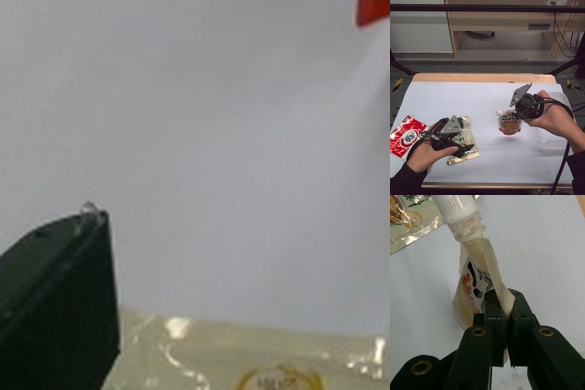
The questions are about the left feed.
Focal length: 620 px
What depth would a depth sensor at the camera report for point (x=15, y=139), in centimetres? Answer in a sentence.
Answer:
Point (x=15, y=139) appears at a camera distance of 30.1 cm.
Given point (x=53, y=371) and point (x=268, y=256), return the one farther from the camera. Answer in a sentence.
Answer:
When point (x=53, y=371) and point (x=268, y=256) are compared by camera distance, the farther is point (x=268, y=256).
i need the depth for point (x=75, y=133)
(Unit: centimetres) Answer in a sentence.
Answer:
The z-distance from the camera to point (x=75, y=133) is 29.4 cm.
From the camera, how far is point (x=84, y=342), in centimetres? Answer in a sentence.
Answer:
Relative to the camera, point (x=84, y=342) sits at a depth of 8.9 cm.
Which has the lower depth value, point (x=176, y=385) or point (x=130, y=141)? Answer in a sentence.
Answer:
From the camera's viewpoint, the closer of point (x=176, y=385) and point (x=130, y=141) is point (x=176, y=385).
